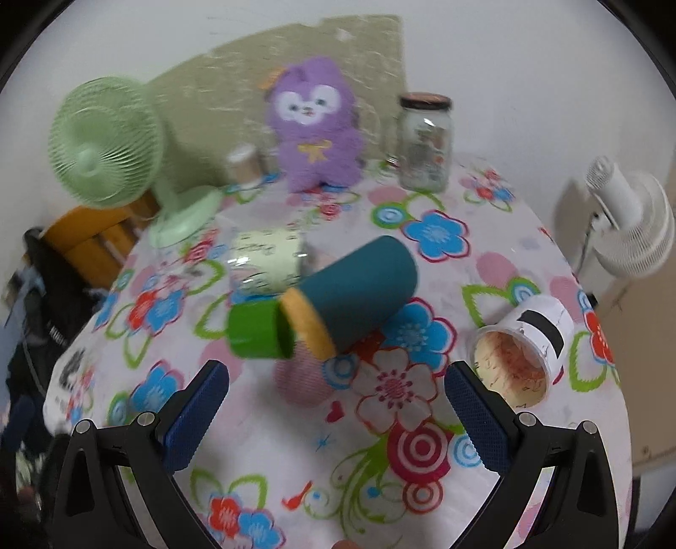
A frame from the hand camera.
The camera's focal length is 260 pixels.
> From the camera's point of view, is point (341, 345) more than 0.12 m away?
yes
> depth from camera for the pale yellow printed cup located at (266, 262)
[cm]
Estimated at 22.7 cm.
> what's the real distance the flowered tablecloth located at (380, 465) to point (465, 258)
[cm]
It comes to 22.3 cm.
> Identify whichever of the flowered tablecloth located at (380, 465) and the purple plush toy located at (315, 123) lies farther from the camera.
It's the purple plush toy.
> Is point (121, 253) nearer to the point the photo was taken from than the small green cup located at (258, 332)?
no
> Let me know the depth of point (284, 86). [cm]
The camera is 30.0 cm from point (284, 86).
